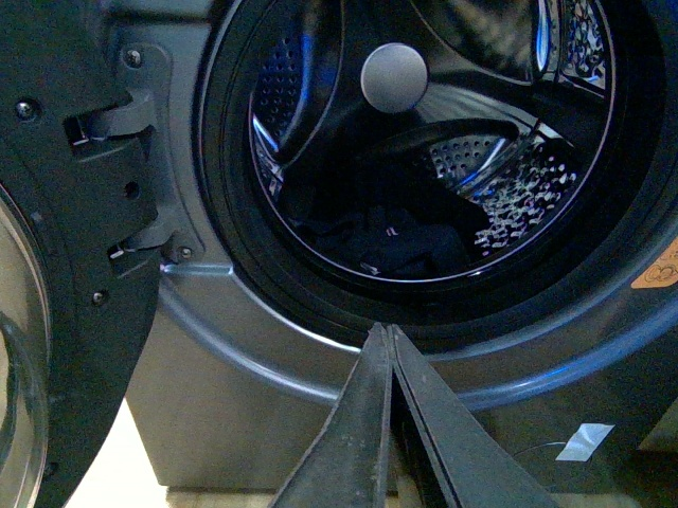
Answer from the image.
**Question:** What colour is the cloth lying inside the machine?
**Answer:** The cloth looks black or very dark.

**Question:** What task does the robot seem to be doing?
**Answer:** It seems to be loading or unloading laundry.

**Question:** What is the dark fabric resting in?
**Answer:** It is resting in a perforated metal drum.

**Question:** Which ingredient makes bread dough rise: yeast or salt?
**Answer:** Yeast

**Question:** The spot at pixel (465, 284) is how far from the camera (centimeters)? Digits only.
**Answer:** 46.6

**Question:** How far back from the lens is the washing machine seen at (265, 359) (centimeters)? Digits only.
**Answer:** 42.7

